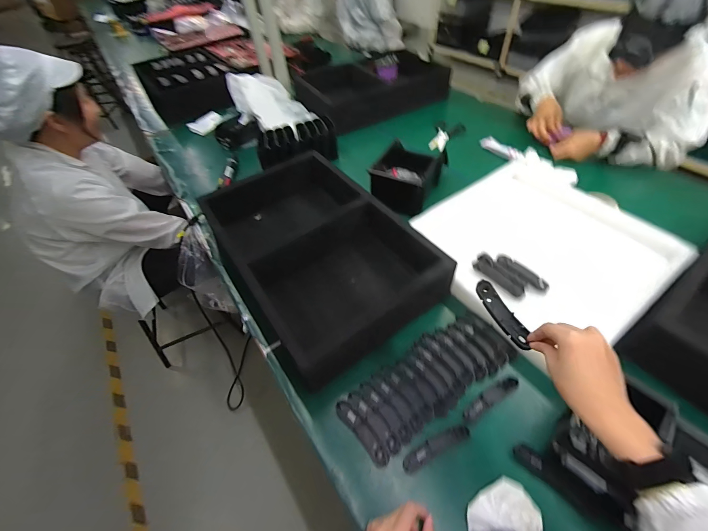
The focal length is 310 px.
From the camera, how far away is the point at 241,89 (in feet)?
4.415

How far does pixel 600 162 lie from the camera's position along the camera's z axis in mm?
1049

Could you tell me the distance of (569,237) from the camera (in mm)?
780

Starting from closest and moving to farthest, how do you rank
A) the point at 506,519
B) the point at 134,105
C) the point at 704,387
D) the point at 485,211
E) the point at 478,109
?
1. the point at 506,519
2. the point at 704,387
3. the point at 485,211
4. the point at 478,109
5. the point at 134,105

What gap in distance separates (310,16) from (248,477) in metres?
2.886

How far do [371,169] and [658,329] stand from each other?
0.686 meters

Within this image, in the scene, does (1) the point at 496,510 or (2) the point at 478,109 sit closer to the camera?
(1) the point at 496,510

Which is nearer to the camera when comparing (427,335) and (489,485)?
(489,485)

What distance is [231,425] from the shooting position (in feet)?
4.500

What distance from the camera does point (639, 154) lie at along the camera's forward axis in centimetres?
94.9

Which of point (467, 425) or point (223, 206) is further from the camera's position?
point (223, 206)

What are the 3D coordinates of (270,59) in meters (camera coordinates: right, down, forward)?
(-0.380, -0.944, 1.426)

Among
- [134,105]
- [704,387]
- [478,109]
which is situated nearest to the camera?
[704,387]

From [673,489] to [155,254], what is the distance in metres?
1.241

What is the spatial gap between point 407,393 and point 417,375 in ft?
0.163

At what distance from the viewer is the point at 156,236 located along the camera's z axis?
3.650 feet

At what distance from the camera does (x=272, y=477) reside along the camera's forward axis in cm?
131.5

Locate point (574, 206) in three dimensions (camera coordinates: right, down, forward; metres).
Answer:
(0.593, -0.158, 0.837)

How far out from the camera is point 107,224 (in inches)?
36.55

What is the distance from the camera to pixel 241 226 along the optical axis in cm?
86.5

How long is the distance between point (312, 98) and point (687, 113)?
1223mm

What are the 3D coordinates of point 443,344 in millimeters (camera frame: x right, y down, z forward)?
(179, 160, 626)

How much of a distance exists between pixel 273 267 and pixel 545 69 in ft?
4.093
